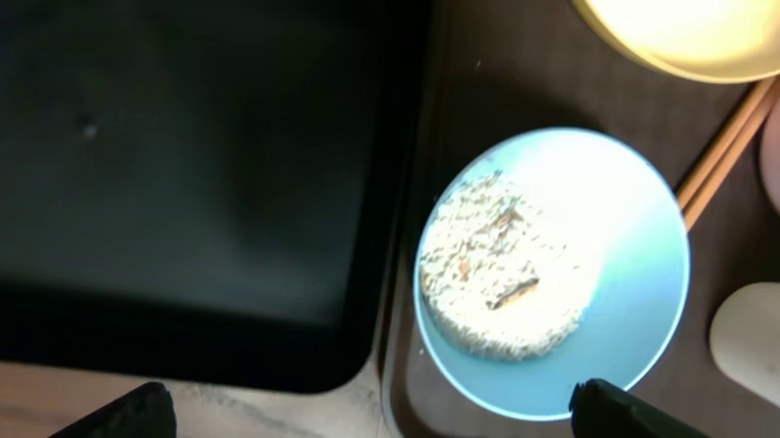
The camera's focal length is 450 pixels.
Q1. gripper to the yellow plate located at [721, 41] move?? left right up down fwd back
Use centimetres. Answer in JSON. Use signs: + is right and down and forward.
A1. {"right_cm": 18.1, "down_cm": -6.7, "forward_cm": 18.0}

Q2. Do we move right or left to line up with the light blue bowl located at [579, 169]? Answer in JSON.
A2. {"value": "right"}

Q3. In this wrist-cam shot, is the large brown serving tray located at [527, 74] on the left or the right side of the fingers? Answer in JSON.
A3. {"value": "right"}

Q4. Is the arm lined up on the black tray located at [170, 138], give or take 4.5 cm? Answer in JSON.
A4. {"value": false}

